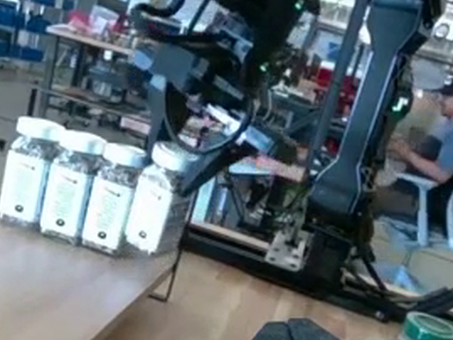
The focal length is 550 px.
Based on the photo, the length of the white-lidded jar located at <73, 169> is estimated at 4 inches.
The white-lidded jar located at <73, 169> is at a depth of 21 inches.
